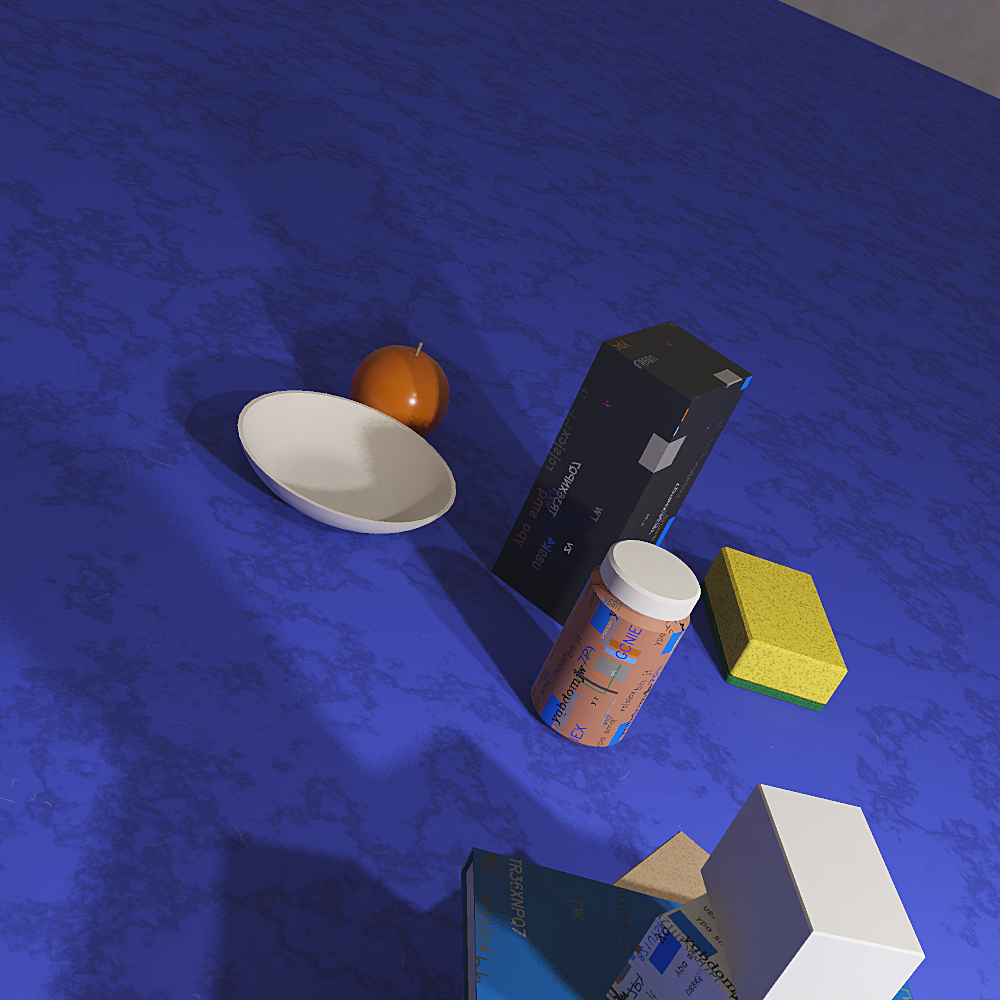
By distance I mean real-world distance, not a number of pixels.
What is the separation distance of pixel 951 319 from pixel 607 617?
4.098 feet

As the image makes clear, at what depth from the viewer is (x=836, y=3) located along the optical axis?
373.2 cm

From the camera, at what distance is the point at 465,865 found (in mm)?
601

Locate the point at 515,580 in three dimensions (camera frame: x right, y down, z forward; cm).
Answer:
(1.0, 5.2, 94.1)

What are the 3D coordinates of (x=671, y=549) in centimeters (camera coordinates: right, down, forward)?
(12.6, 3.6, 107.3)

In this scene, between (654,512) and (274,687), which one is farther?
(654,512)

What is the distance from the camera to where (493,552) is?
97.2cm

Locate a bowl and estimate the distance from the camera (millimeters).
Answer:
(345,462), 984 millimeters

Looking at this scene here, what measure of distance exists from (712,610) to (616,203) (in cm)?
83.7

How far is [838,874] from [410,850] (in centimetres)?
26.0

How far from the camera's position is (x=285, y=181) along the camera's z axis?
137.4cm

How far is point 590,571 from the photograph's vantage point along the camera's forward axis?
0.91 m

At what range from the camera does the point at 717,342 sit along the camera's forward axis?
57.99 inches

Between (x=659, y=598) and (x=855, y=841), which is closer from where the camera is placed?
(x=855, y=841)

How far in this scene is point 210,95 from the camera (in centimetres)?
148.8

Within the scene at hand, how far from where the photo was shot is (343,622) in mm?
843

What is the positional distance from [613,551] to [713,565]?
0.805 ft

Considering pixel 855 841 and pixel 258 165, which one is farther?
pixel 258 165
